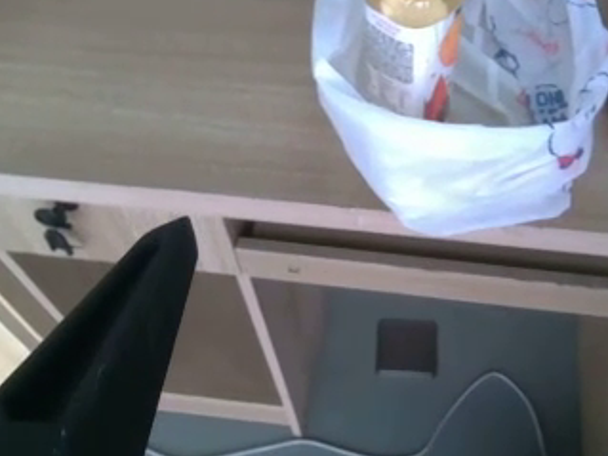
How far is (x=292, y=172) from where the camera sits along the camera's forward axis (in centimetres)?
49.8

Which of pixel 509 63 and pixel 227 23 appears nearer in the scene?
pixel 509 63

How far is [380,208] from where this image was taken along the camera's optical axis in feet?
1.544

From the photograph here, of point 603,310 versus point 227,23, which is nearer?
point 603,310

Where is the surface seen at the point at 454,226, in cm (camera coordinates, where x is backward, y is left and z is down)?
(-42.7, -10.2, 0.0)

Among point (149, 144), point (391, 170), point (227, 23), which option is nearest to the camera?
point (391, 170)

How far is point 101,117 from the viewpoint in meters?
0.550

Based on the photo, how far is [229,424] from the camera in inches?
42.16

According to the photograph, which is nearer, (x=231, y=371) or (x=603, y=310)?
(x=603, y=310)

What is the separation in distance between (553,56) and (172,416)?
0.852m

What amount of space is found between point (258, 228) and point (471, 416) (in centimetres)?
63.4

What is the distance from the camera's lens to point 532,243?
0.464 metres

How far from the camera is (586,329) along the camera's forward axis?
1.048 meters

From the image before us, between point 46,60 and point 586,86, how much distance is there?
0.459 m

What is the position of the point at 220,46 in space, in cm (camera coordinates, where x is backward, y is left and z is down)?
(-59.8, 7.5, -16.3)

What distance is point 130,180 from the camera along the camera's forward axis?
50.4 centimetres

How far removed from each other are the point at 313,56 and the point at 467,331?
32.48 inches

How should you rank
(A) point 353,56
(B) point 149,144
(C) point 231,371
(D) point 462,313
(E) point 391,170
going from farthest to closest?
(D) point 462,313 > (C) point 231,371 > (B) point 149,144 > (A) point 353,56 > (E) point 391,170

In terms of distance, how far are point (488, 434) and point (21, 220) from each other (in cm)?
77.5

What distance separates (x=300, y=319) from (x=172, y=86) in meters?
0.458

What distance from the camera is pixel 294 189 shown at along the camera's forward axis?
0.488 meters

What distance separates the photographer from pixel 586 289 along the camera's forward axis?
52.4 centimetres

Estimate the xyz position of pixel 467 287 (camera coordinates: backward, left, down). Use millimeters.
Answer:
(-557, -146, 54)
